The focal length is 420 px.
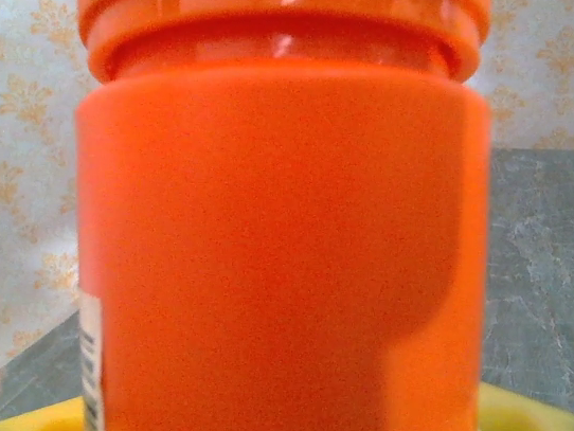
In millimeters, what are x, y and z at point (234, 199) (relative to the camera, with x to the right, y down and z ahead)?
(-6, -2, 45)

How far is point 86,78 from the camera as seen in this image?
50.3cm

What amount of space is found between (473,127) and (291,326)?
0.109 ft

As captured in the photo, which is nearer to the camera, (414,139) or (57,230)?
(414,139)

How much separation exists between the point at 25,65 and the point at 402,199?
528 millimetres

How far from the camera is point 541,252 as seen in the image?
0.36m

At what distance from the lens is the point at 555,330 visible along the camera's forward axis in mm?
292

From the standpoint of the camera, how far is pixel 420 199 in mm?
48

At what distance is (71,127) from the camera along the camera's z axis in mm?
494

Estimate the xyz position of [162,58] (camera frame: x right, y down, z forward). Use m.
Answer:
(-0.015, -0.019, 0.051)

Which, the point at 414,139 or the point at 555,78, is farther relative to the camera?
the point at 555,78

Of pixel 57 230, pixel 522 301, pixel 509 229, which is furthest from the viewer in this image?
pixel 57 230

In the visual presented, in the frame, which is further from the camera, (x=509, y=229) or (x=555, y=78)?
(x=555, y=78)

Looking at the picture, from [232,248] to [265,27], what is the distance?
0.082 feet

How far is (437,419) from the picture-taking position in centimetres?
5.1

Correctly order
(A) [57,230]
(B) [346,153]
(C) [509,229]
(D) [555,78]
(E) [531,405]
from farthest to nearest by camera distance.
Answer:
1. (D) [555,78]
2. (A) [57,230]
3. (C) [509,229]
4. (E) [531,405]
5. (B) [346,153]

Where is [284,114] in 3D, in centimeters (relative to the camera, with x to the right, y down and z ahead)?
(0.0, -1.1, 4.4)

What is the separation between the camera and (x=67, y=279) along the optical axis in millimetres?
505

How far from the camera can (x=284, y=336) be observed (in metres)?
0.04

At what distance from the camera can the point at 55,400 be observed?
358 millimetres

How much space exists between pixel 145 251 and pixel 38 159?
505 mm

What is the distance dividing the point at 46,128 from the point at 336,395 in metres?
0.53
